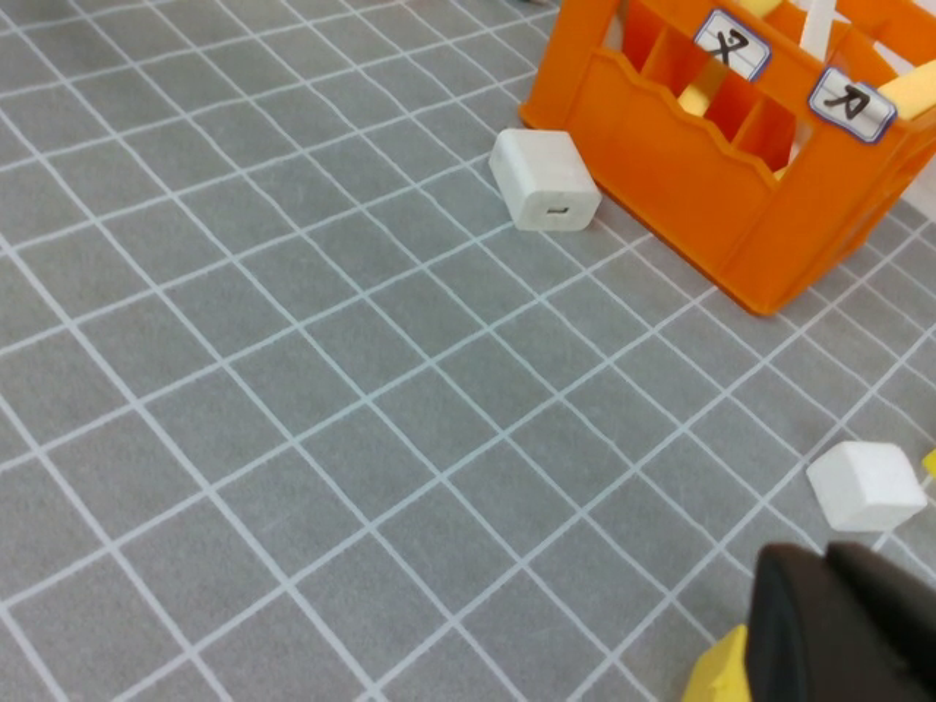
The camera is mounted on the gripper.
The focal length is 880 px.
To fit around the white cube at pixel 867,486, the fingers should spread 1.8 inches.
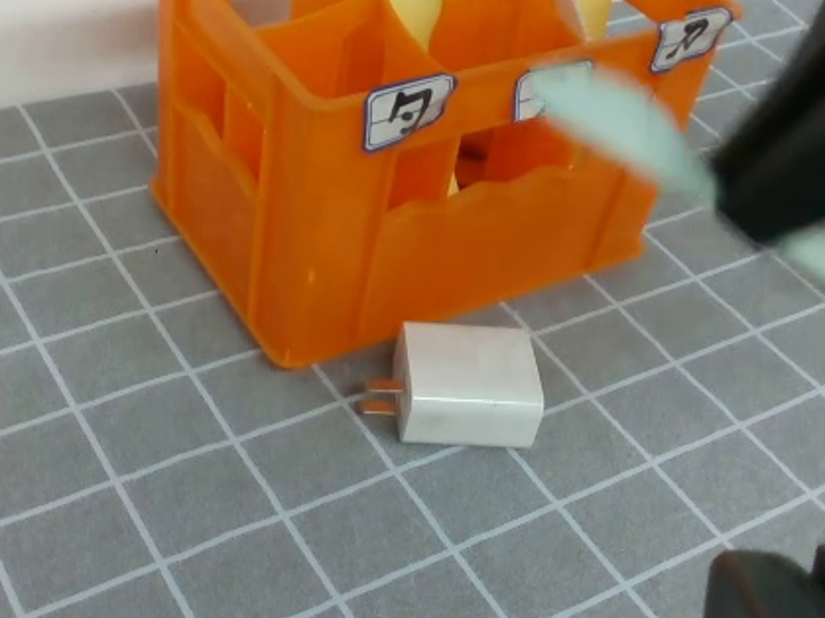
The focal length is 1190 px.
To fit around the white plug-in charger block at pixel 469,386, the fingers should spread 2.8 inches.
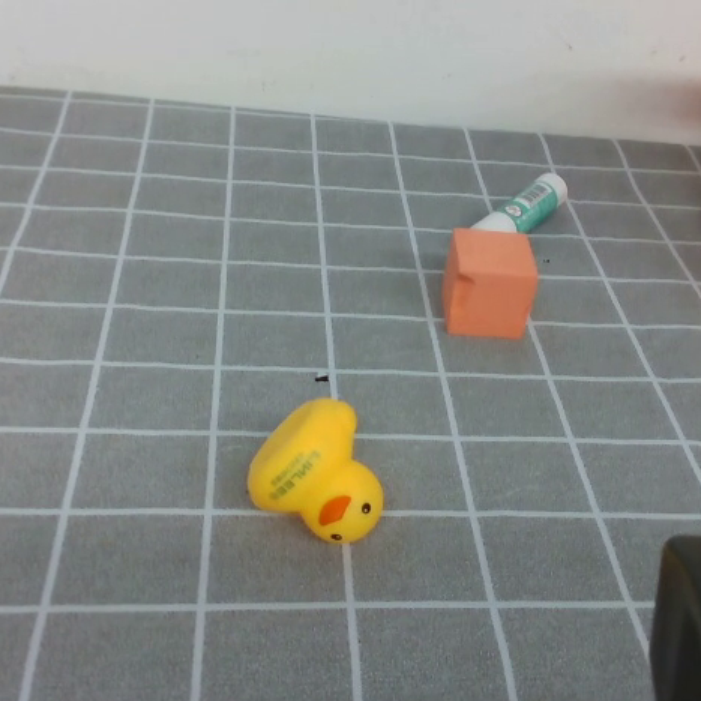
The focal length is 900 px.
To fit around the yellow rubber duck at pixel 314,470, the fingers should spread 1.8 inches.
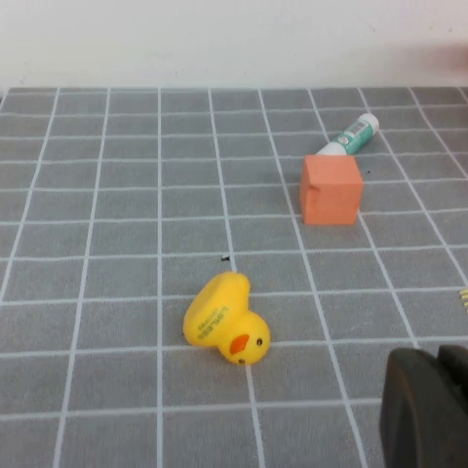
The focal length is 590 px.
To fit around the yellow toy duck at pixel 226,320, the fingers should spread 1.9 inches.
